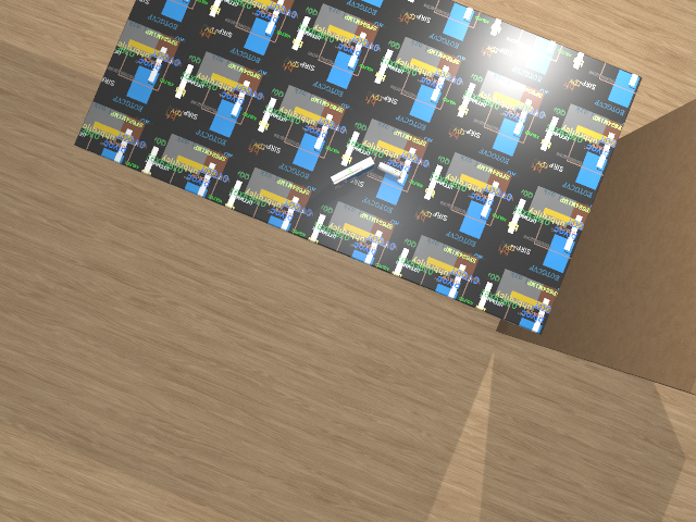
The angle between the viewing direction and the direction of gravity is 2 degrees.
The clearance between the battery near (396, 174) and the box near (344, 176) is 0.8 centimeters.
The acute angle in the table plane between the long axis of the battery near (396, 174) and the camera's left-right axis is 25 degrees.
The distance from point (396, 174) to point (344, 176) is 11.3 centimeters.
